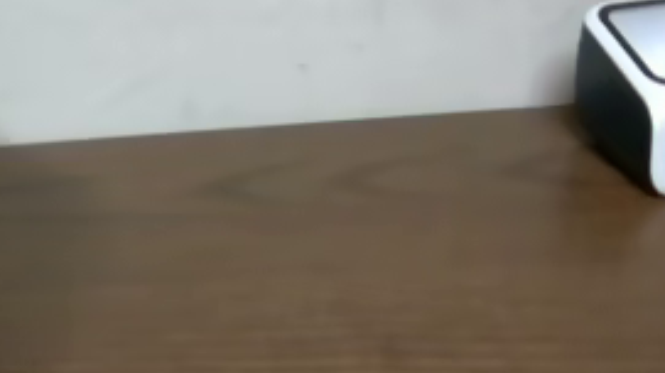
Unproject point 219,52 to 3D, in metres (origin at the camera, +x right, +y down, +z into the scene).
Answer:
(-0.085, -0.098, 0.591)

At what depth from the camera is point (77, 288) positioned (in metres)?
0.414

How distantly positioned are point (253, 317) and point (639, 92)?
0.258 metres

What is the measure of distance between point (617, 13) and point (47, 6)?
0.382 meters

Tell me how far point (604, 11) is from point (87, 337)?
37.6 centimetres

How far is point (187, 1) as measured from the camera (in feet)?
1.876

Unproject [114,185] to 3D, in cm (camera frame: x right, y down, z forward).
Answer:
(-14.7, -0.1, 52.4)

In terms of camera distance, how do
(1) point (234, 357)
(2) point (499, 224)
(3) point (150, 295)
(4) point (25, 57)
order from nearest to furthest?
(1) point (234, 357)
(3) point (150, 295)
(2) point (499, 224)
(4) point (25, 57)

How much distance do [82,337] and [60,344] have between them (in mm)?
11

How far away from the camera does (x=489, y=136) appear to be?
1.886 ft

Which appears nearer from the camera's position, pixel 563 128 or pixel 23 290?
pixel 23 290

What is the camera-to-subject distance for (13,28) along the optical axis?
56.4 centimetres

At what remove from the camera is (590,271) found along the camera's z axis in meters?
0.422

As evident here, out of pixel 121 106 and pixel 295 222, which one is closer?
pixel 295 222

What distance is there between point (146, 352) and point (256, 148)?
0.227 metres

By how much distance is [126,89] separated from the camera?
1.951ft

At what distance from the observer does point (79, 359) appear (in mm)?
362

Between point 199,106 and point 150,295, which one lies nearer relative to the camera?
point 150,295

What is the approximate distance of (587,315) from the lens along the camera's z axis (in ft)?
1.281

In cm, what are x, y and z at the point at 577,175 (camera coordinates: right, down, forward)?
(15.1, -0.6, 51.8)

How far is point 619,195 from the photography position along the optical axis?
49.4 centimetres

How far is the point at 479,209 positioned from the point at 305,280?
12.4cm

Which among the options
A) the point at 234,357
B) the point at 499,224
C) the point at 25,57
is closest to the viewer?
the point at 234,357
